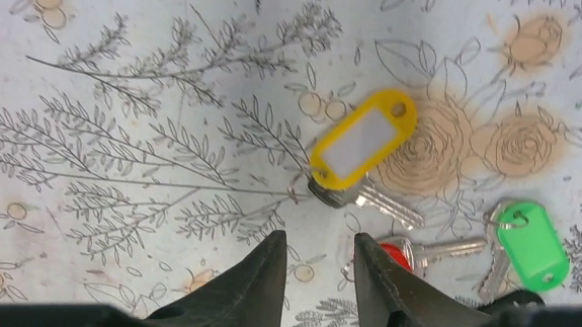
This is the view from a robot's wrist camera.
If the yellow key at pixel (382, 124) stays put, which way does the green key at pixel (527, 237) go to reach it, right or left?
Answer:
left
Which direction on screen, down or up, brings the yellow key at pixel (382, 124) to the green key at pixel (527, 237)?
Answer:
down
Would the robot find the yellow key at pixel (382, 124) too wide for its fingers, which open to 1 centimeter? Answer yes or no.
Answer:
yes
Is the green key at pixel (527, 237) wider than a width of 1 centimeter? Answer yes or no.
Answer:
yes
